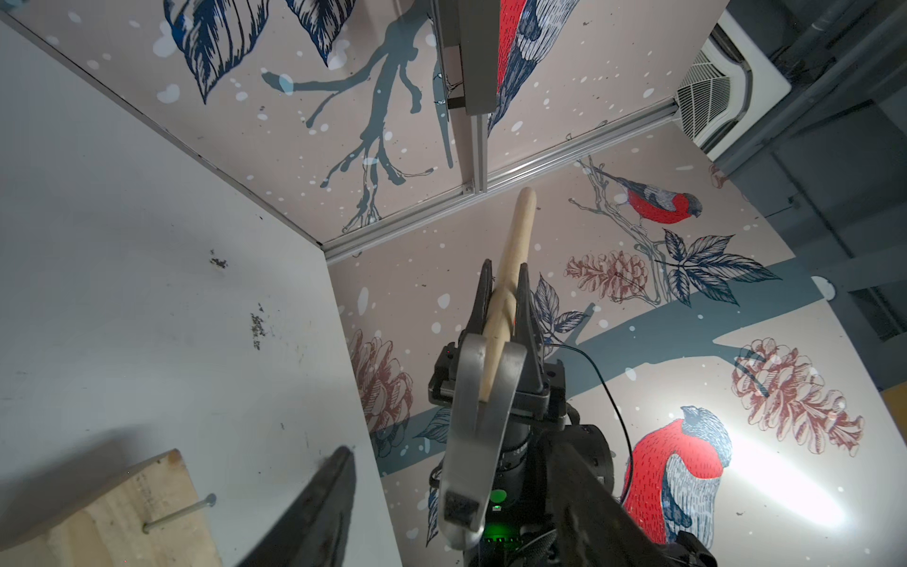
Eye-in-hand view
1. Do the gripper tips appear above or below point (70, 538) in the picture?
In the picture, the gripper tips are above point (70, 538).
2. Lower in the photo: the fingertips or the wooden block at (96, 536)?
The wooden block at (96, 536) is lower in the photo.
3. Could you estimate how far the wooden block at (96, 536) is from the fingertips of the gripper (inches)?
Close to 8.7in.
